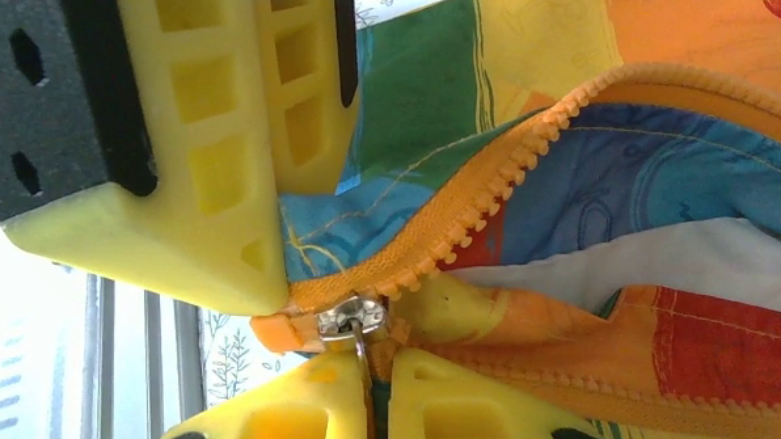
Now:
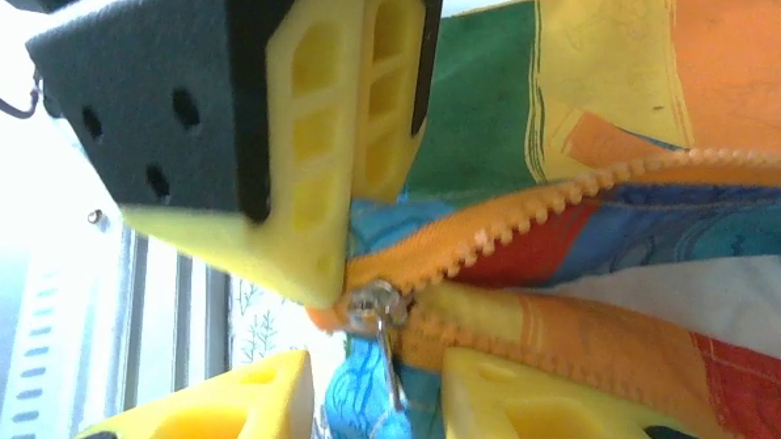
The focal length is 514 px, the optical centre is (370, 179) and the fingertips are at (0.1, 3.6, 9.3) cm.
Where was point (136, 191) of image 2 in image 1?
[11, 198]
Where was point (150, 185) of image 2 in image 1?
[21, 183]
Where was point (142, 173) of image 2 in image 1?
[10, 170]
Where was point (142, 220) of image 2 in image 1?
[25, 234]
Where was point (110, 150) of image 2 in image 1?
out of view
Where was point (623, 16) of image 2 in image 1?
out of view
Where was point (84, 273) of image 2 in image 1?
[51, 317]
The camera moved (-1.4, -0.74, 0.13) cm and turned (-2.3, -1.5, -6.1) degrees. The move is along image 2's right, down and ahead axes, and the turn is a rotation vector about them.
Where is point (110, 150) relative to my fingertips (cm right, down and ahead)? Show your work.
In image 1: out of view, so can't triangulate
Depth ≈ 7.8 cm
Right of the camera = (x − centre x) × depth / focal length = (110 − 370) × 7.8 / 514 = -3.9 cm
Down from the camera = (y − centre y) × depth / focal length = (150 − 179) × 7.8 / 514 = -0.4 cm
From the fingertips = (right, down, depth) − fingertips = (-3.9, -0.4, 7.8) − (0.1, 3.6, 9.3) = (-4.0, -4.0, -1.5) cm
Between the fingers? no
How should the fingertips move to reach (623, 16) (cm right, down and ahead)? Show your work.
In image 1: out of view, so can't triangulate
Depth ≈ 23.2 cm
Right of the camera = (x − centre x) × depth / focal length = (623 − 370) × 23.2 / 514 = 11.4 cm
Down from the camera = (y − centre y) × depth / focal length = (16 − 179) × 23.2 / 514 = -7.4 cm
From the fingertips = (right, down, depth) − fingertips = (11.4, -7.4, 23.2) − (0.1, 3.6, 9.3) = (11.3, -11.0, 13.9) cm
Between the fingers? no
